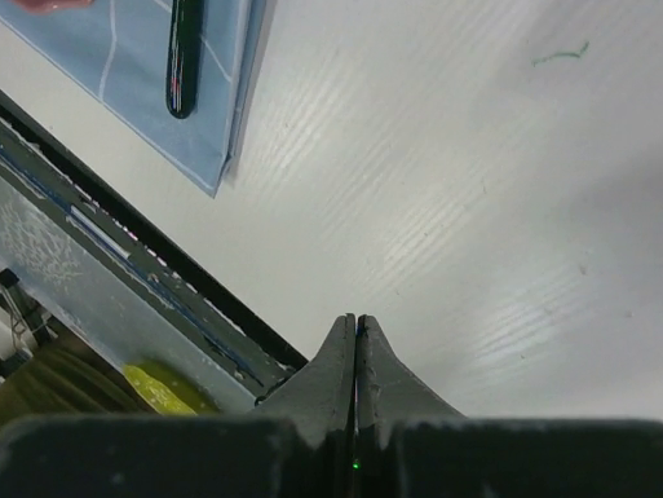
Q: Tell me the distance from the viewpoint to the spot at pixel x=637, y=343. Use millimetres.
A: 194
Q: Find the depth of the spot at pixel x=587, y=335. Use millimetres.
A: 208
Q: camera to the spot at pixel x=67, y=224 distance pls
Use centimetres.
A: 50.8
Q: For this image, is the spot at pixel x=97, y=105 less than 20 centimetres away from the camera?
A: No.
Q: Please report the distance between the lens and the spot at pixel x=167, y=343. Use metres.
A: 0.595
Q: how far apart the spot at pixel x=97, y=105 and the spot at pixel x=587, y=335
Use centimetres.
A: 31.2
